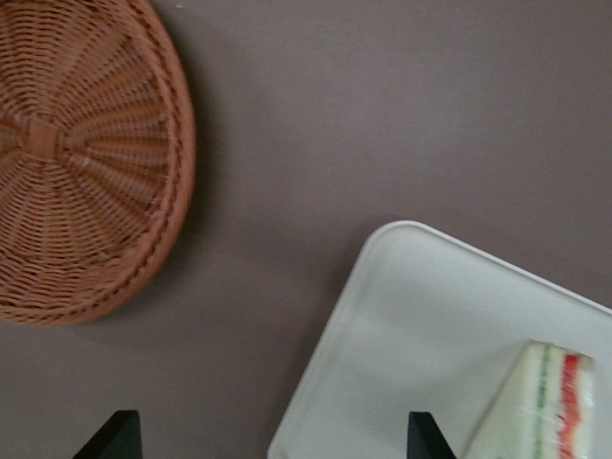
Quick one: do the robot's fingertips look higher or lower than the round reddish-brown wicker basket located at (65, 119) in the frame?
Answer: lower
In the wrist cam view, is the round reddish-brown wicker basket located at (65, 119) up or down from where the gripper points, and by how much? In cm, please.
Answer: up by 14.1 cm
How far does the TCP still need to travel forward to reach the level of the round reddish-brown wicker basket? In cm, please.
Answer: 23.0 cm
